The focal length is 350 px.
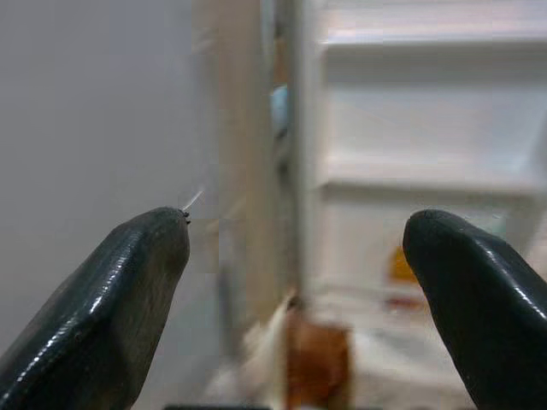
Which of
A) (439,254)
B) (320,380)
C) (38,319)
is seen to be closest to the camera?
(38,319)

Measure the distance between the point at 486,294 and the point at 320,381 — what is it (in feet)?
3.009

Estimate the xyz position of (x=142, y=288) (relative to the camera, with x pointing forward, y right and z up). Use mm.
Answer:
(72, -28, -17)

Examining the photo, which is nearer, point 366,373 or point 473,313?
point 473,313

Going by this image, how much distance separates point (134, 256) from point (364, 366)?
3.343 feet

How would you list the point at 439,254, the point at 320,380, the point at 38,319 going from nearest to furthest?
the point at 38,319, the point at 439,254, the point at 320,380

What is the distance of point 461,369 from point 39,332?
8.4cm

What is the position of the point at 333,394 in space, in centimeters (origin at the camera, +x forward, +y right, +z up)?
(87.6, 14.5, -47.5)

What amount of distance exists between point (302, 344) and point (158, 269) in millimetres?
851

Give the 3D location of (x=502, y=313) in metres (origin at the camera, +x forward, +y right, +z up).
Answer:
(0.065, 0.043, -0.020)

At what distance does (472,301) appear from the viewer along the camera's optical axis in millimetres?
72

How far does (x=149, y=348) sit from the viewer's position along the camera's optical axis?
78 mm

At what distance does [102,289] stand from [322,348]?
88.0cm

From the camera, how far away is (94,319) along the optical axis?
0.059 meters

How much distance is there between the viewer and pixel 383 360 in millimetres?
962

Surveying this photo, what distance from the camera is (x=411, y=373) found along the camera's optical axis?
0.929 meters

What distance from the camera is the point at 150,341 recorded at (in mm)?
79

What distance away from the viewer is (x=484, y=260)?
7.0 centimetres

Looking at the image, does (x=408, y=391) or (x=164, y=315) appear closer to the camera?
(x=164, y=315)

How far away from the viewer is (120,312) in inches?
2.54

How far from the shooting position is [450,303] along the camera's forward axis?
0.080 m

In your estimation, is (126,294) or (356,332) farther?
(356,332)
